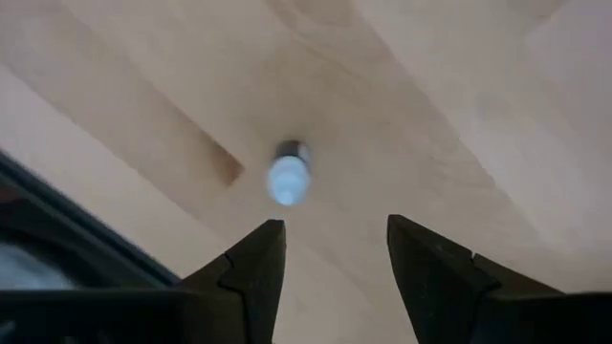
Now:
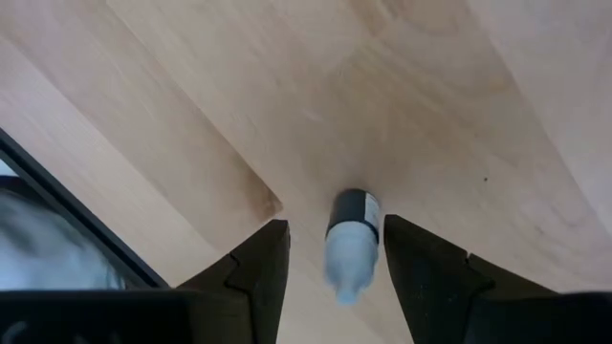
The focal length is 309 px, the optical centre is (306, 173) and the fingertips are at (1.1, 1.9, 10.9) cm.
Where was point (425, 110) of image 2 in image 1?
[336, 79]
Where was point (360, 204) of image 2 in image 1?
[294, 148]
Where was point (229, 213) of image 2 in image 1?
[200, 183]
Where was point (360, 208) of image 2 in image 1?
[294, 150]
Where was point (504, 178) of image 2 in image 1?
[401, 126]
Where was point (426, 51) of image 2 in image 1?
[329, 36]
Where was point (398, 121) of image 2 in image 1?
[318, 89]
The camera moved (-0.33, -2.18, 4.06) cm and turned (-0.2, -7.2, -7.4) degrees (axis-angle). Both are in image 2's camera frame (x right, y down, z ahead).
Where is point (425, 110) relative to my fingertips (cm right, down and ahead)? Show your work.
In image 1: (336, 79)
Lens distortion: small
Corrected for the turn = (336, 79) rotated by (0.2, 7.2, 7.4) degrees = (388, 83)
Disparity in x = 388 − 425 = -37 px
Pixels from centre = 388 − 306 = 82 px
Depth = (focal length × move right − pixels from centre × move ahead) ÷ disparity = (309 × (-0.33) − 82 × 4.06) ÷ (-37) = (-101.97 − 332.92) ÷ (-37) = -434.89 ÷ (-37) = 11.8 cm
Right of the camera = (x − centre x) × depth ÷ focal length = (425 − 306) × 11.8 ÷ 309 = 4.5 cm
Down from the camera = (y − centre y) × depth ÷ focal length = (110 − 173) × 11.8 ÷ 309 = -2.4 cm
From the fingertips = (right, down, depth) − fingertips = (4.5, -2.4, 11.8) − (1.1, 1.9, 10.9) = (3.4, -4.3, 0.9) cm
Between the fingers? no
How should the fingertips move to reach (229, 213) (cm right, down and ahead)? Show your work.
In image 1: (200, 183)
Lens distortion: small
Corrected for the turn = (200, 183) rotated by (0.2, 7.2, 7.4) degrees = (241, 171)
Disparity in y = 171 − 213 = -42 px
Pixels from centre = 171 − 173 = -2 px
Depth = (focal length × move down − pixels from centre × move ahead) ÷ disparity = (309 × (-2.18) − (-2) × 4.06) ÷ (-42) = (-673.62 − (-8.12)) ÷ (-42) = -665.5 ÷ (-42) = 15.8 cm
Right of the camera = (x − centre x) × depth ÷ focal length = (229 − 306) × 15.8 ÷ 309 = -3.9 cm
Down from the camera = (y − centre y) × depth ÷ focal length = (213 − 173) × 15.8 ÷ 309 = 2.0 cm
From the fingertips = (right, down, depth) − fingertips = (-3.9, 2.0, 15.8) − (1.1, 1.9, 10.9) = (-5.0, 0.1, 4.9) cm
Between the fingers? no
